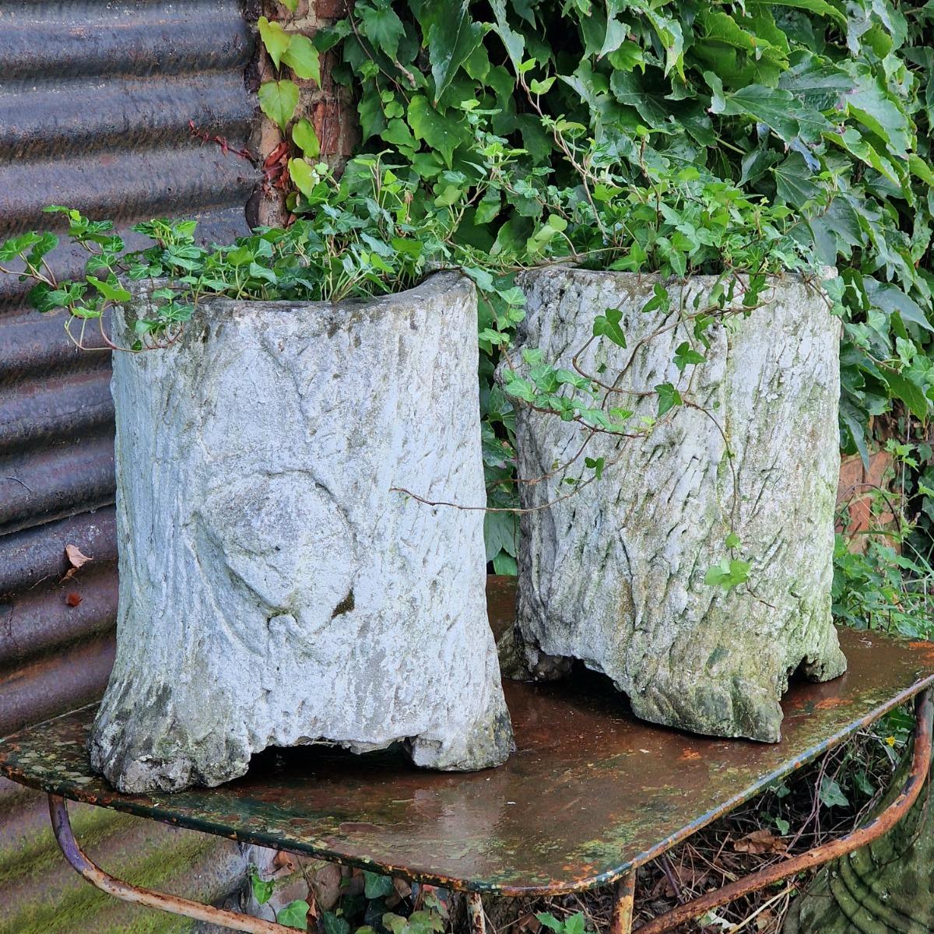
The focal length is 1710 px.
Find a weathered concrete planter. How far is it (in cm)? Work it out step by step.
Pixel: (300, 538)
Edges: (244, 770), (345, 303)
Apparent size = √((345 - 244)² + (770 - 303)²) = 478 px
Real size ≈ 36.5 cm
Depth = focal length · real size / apparent size = 1710 · 36.5 / 478 = 130.6 cm
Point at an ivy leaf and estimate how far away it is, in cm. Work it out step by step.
Pixel: (756, 106)
Edges: (704, 79), (800, 125)
Apparent size = √((800 - 704)² + (125 - 79)²) = 106 px
Real size ≈ 12.7 cm
Depth = focal length · real size / apparent size = 1710 · 12.7 / 106 = 204.9 cm
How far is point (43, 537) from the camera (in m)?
1.682
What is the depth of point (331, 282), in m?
1.339
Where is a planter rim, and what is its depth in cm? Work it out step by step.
Pixel: (323, 305)
Edges: (124, 303), (475, 289)
Apparent size = √((475 - 124)² + (303 - 289)²) = 351 px
Real size ≈ 27.4 cm
Depth = focal length · real size / apparent size = 1710 · 27.4 / 351 = 133.5 cm
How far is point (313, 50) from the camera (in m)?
1.867
